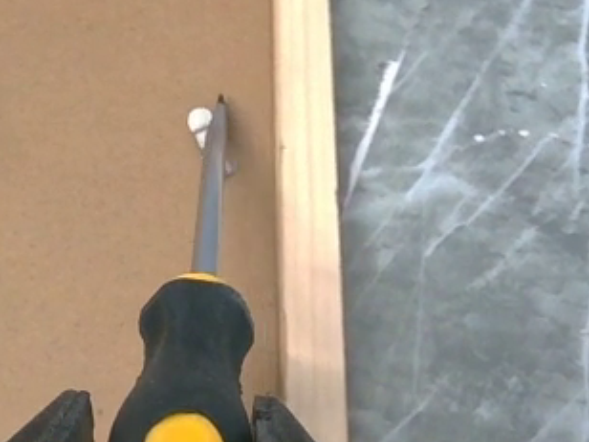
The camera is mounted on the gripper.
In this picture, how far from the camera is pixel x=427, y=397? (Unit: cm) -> 22.5
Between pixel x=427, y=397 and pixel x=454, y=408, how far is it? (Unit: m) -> 0.008
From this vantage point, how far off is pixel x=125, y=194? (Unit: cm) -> 23.5
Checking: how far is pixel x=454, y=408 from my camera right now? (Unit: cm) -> 22.4
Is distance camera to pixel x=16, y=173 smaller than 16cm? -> No.
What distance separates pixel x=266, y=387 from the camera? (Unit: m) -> 0.215
